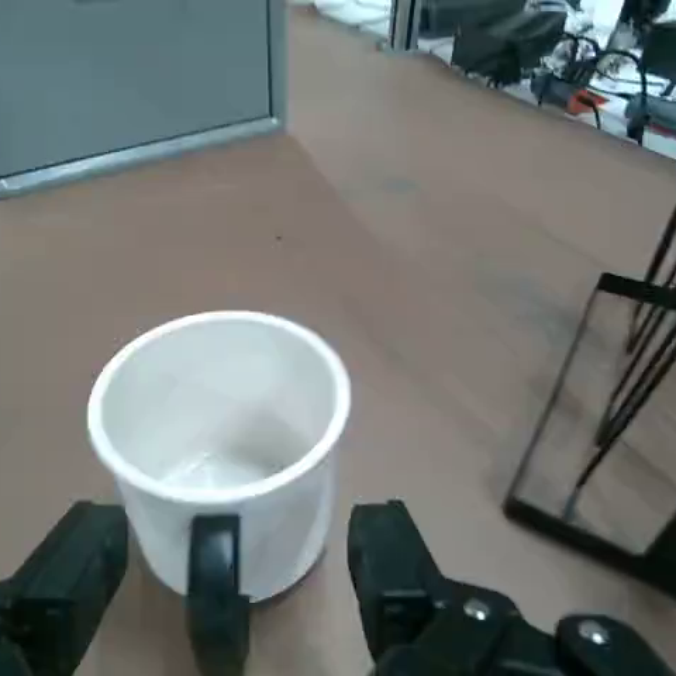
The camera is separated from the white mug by 261mm.
